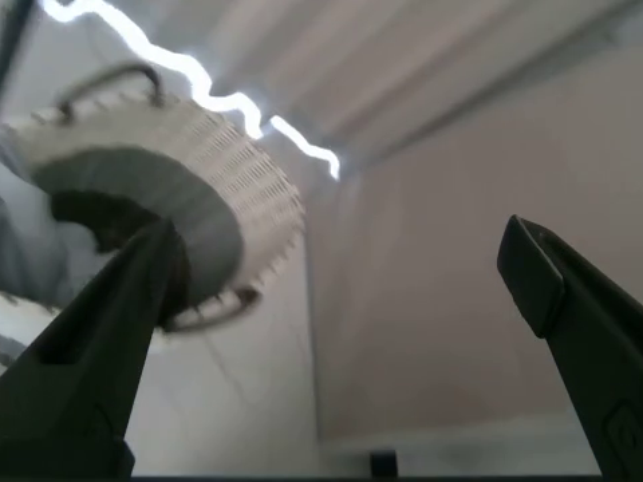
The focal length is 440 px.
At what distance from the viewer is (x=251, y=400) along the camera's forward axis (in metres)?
1.038

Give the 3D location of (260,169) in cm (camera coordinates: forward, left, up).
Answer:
(73.2, 10.4, 12.1)

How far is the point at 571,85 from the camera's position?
3.316 ft

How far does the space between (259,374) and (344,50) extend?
90.4 cm

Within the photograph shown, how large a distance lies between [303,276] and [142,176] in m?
0.674

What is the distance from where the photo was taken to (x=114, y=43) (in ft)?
3.681

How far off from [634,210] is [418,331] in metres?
0.497

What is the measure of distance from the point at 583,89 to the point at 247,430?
1098 millimetres

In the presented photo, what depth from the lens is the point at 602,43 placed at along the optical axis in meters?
1.063

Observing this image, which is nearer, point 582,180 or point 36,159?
point 36,159

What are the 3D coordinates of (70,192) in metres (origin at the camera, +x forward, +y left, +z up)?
(0.733, 0.438, 0.085)

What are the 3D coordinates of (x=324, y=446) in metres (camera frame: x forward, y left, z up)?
(1.088, -0.007, -0.519)

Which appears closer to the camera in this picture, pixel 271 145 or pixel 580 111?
pixel 580 111

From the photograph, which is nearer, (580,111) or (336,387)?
(580,111)

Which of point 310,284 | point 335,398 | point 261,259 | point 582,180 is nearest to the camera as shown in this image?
point 261,259

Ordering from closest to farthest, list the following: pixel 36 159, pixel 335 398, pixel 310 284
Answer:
pixel 36 159, pixel 335 398, pixel 310 284

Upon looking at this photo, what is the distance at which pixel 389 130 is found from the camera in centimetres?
147.1

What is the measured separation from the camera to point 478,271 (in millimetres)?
991

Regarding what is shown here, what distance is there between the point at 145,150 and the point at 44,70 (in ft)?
1.636

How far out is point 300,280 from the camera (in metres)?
1.313

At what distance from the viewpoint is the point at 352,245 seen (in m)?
1.265

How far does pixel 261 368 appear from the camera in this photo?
1.098 meters

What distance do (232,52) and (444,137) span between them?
2.079 feet
